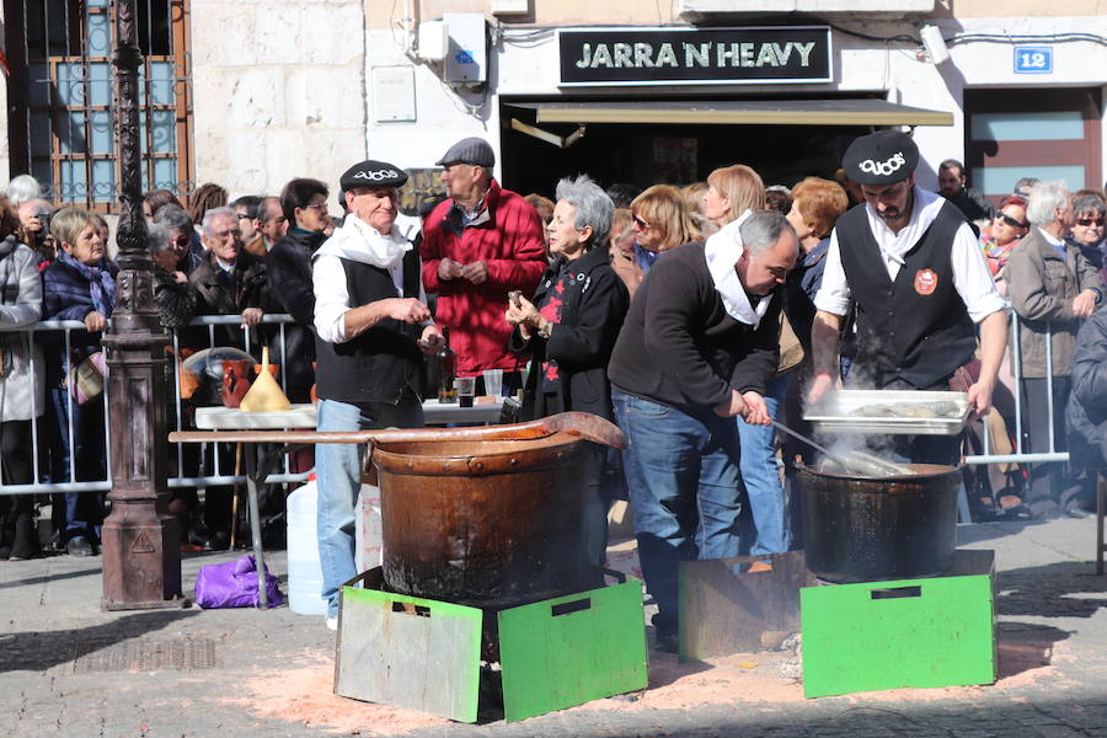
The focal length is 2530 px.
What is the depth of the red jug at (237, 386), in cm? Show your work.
Edges: (237, 360), (237, 408)
Real size ≈ 25.0 cm
Apparent size = 408 − 360 = 48 px
Distance from the camera = focal length × real size / apparent size = 2530 × 25.0 / 48 = 1317.7 cm
